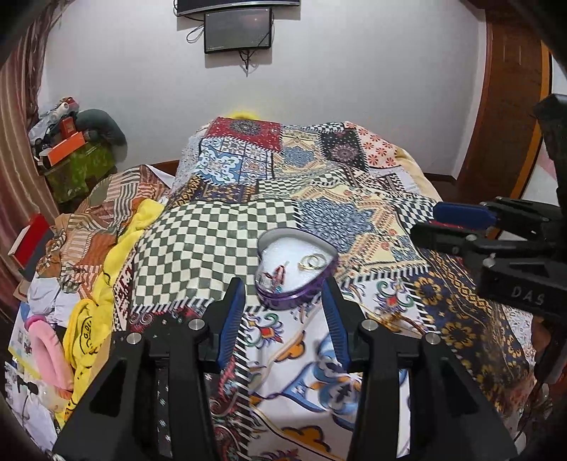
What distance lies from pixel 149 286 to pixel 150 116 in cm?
143.6

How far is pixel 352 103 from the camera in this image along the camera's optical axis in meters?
1.283

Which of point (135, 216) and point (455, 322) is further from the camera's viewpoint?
point (135, 216)

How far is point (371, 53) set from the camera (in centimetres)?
101.7

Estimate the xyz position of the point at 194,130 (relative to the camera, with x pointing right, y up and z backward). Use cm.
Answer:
(-61.0, 66.8, -129.2)

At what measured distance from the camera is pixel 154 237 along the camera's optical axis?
0.951 feet

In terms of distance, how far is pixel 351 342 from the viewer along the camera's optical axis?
7.0 cm

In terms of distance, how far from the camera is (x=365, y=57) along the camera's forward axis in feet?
3.428

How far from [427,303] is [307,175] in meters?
0.406

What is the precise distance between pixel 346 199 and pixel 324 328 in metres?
0.265

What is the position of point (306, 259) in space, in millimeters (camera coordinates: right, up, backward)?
(26, -36, -253)

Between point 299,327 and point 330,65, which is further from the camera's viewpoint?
point 330,65

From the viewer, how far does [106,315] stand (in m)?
0.278

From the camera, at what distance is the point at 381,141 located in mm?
695

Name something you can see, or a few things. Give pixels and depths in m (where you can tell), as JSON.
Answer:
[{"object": "dark screen", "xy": [237, 30]}, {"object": "red box", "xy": [30, 237]}, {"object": "patterned bedspread", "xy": [220, 241], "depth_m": 0.296}, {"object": "red thread bracelet", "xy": [278, 275]}, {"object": "purple heart-shaped tin", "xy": [283, 301], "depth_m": 0.223}, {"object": "yellow cloth", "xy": [88, 329]}]

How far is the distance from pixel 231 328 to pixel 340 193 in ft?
1.202

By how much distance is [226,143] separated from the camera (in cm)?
56.8

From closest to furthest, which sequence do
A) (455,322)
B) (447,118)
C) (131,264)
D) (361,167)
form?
(455,322), (131,264), (361,167), (447,118)
